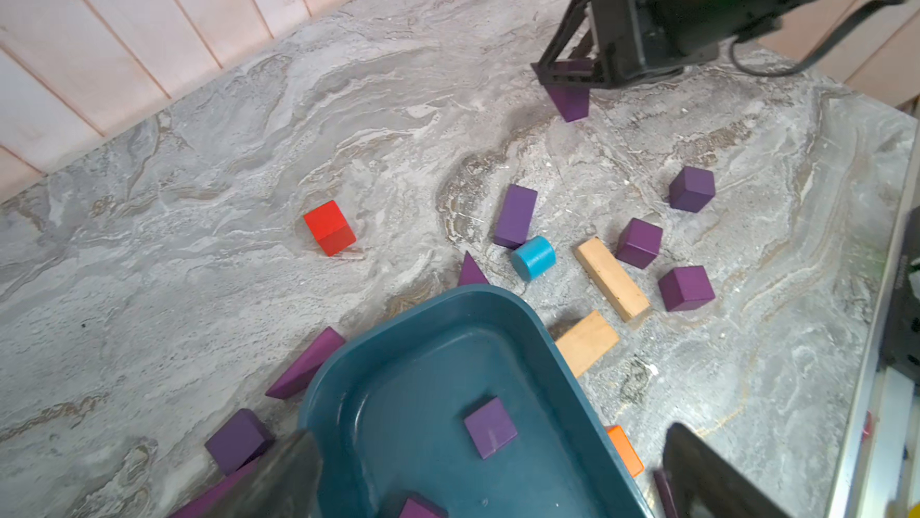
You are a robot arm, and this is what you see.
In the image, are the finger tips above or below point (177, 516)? above
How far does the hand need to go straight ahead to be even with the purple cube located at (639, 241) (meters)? 0.216
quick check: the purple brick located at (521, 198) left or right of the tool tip right
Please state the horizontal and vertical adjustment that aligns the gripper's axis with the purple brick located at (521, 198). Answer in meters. right: 0.030; down: 0.030
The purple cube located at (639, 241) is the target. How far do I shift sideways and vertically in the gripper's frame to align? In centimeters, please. right: 13.3; down: 5.2
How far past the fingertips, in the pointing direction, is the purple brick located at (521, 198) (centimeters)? 26.0
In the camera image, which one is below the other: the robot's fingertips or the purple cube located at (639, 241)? the robot's fingertips
